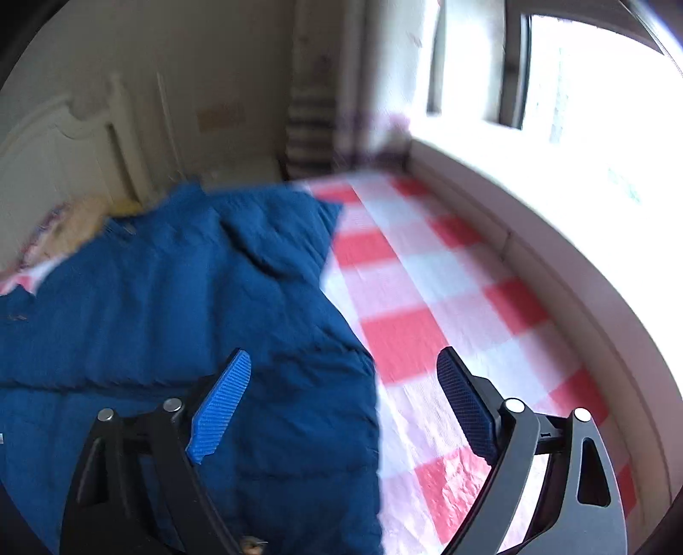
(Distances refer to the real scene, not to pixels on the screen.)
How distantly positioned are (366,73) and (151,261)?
358 mm

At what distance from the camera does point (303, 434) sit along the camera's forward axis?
117mm

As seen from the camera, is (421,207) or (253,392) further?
(421,207)

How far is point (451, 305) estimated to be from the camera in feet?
0.699

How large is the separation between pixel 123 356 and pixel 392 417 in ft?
0.597

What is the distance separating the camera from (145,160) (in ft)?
2.458

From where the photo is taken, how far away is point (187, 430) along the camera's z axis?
2.32 inches

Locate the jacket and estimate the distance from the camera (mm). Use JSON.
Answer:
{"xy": [170, 320], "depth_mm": 149}

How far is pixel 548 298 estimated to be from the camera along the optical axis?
0.197 m

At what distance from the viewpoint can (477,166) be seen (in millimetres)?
263

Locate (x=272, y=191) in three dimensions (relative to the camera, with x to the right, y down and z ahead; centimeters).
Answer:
(-8.7, -11.1, 30.2)

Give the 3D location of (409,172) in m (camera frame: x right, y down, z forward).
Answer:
(0.110, -0.182, 0.401)

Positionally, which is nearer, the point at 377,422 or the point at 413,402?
the point at 377,422

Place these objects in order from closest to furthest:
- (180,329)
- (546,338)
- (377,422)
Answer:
(377,422)
(180,329)
(546,338)

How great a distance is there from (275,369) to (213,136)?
1.026 m

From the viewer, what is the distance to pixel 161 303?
6.34 inches

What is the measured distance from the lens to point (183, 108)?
2.272 ft

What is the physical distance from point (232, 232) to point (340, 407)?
178 mm
